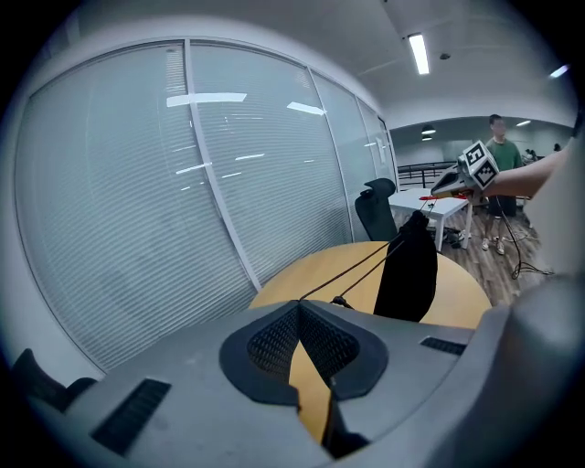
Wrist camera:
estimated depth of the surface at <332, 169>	43.9 in
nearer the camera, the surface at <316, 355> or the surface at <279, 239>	the surface at <316, 355>
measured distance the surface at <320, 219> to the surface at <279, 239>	15.6 in
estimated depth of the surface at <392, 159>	108.9 in
